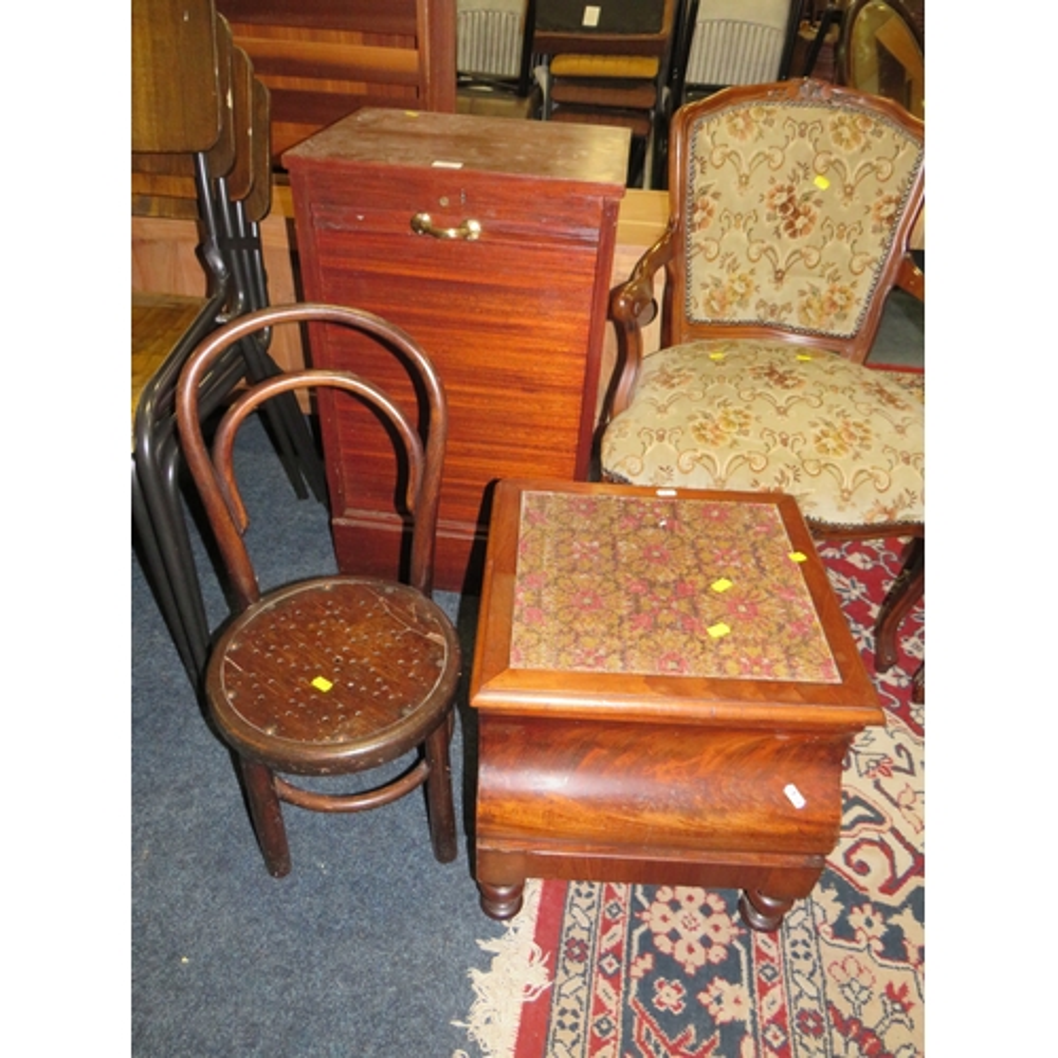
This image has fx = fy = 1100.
From where the picture was taken, the mahogany filing cabinet located at x=462, y=299 is about 1.73 m away.
The vector from the armchair seat cushion located at x=775, y=428 to the mahogany commode body located at x=661, y=692 has a length of 0.58 m.
The armchair wooden frame located at x=684, y=331 is more remote from the camera than the mahogany commode body located at x=661, y=692 by 0.68 m.
The depth at the armchair seat cushion located at x=775, y=428 is 1.75 m.
Seen from the camera, pixel x=233, y=1 lies at a depth of 2.35 m.
